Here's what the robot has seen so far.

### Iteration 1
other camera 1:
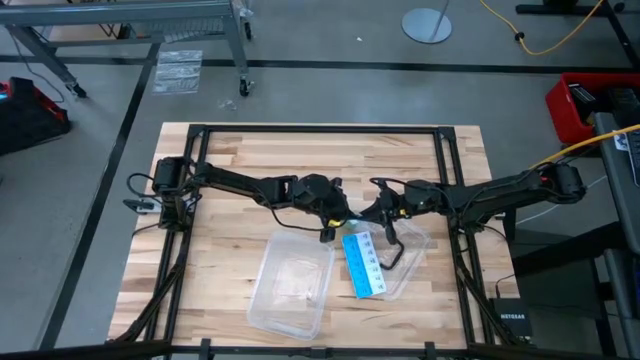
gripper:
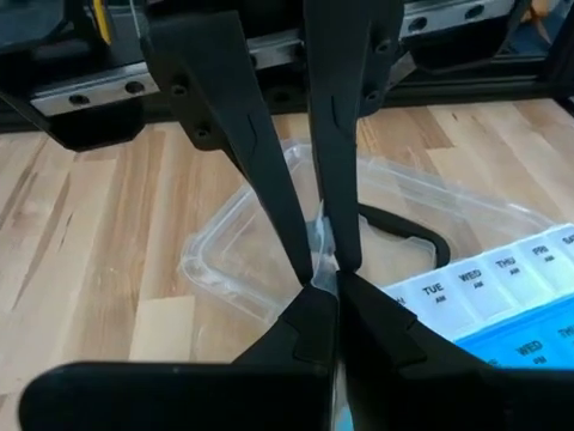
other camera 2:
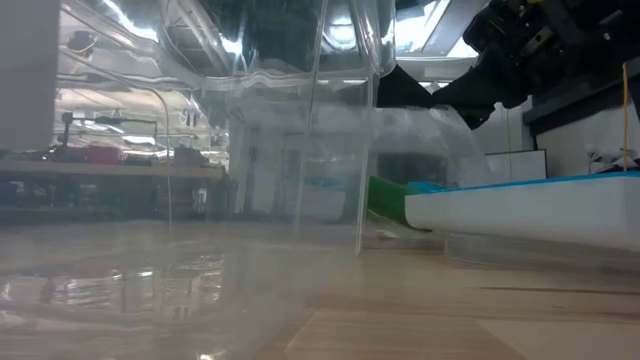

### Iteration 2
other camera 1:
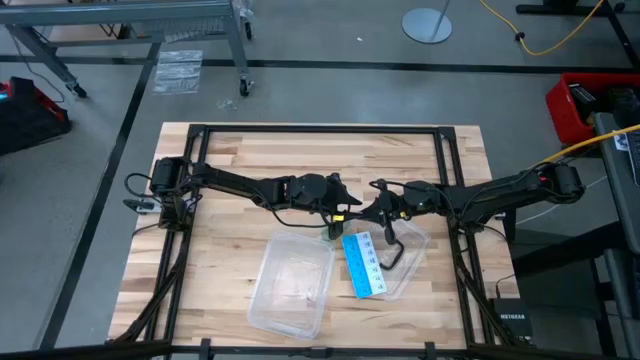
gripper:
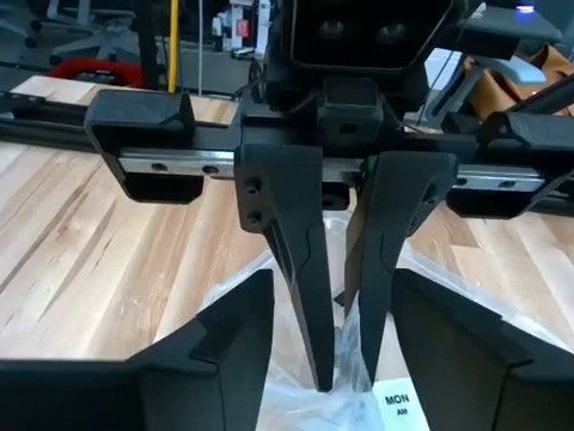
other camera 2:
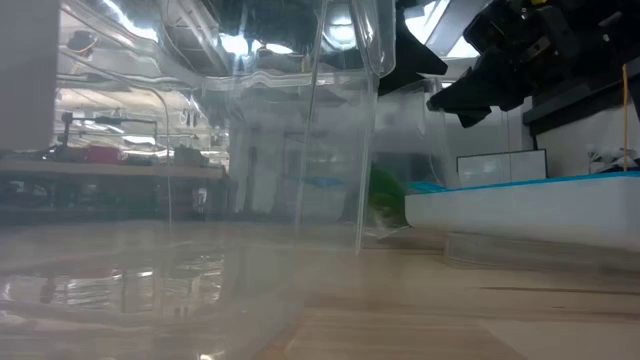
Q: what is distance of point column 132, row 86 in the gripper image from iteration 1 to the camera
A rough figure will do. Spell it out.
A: One hundred thirty-six millimetres.
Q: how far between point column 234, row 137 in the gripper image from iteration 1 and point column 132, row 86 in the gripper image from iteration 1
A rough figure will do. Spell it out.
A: Fifty-two millimetres.
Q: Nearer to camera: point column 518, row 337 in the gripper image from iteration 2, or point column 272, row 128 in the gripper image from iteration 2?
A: Point column 518, row 337 in the gripper image from iteration 2.
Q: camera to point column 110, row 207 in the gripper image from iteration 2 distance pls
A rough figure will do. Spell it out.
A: Three hundred eighty-seven millimetres.
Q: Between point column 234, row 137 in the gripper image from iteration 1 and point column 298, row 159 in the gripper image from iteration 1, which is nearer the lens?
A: Point column 234, row 137 in the gripper image from iteration 1.
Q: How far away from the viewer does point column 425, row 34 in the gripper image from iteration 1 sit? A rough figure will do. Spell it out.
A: One hundred forty-nine millimetres.
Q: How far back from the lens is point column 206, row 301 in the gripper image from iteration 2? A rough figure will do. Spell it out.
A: Three hundred seventeen millimetres.
